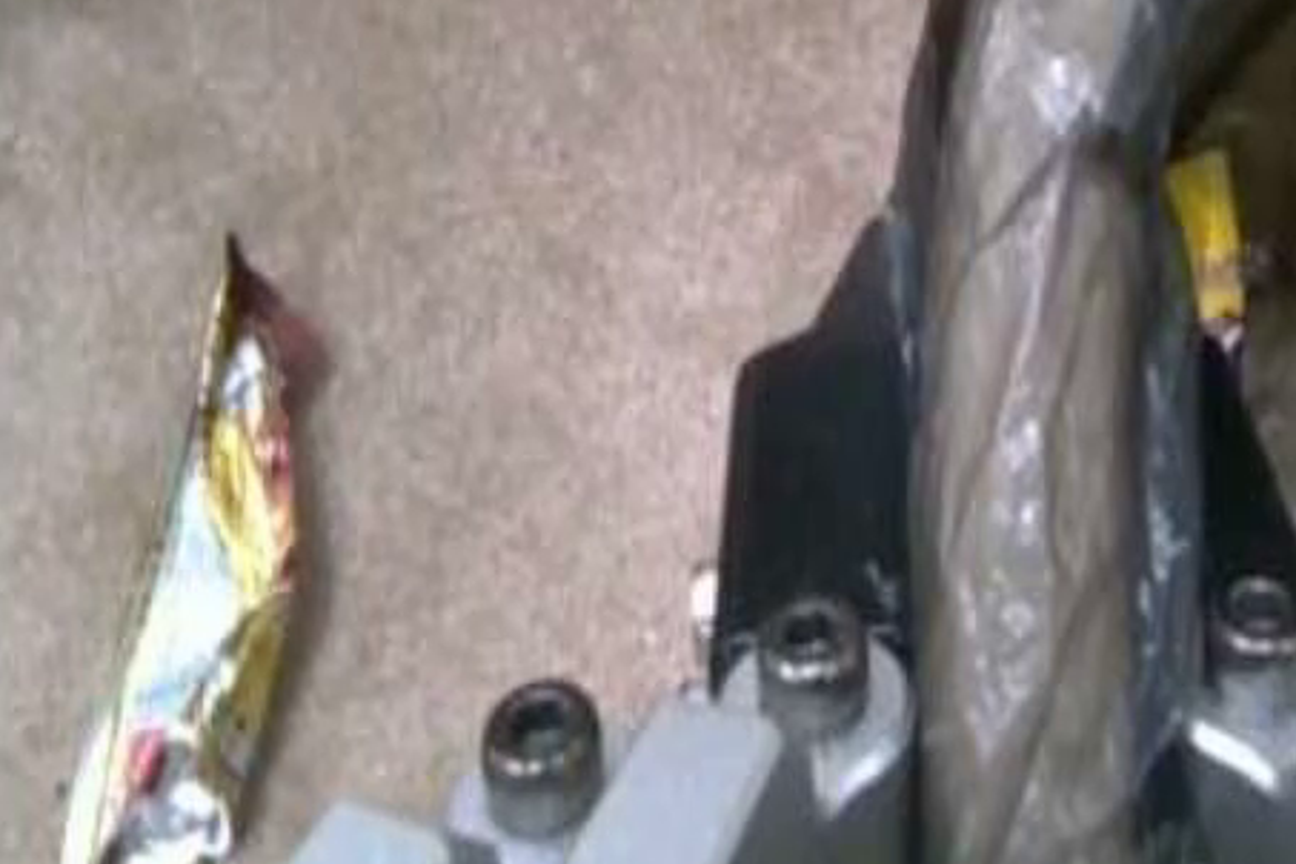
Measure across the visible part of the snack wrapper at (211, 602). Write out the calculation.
True size ≈ 6.0 cm
Edge pixels: (146, 583), (294, 627)
Size in the image = √((294 - 146)² + (627 - 583)²) = 154 px
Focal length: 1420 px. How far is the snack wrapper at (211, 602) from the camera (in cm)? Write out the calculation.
Distance from the camera = focal length · true size / size in the image = 1420 · 6.0 / 154 = 55.3 cm
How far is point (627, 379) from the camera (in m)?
0.623
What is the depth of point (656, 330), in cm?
63.9
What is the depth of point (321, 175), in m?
0.691
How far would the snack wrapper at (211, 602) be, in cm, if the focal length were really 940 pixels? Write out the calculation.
Distance from the camera = focal length · true size / size in the image = 940 · 6.0 / 154 = 36.6 cm
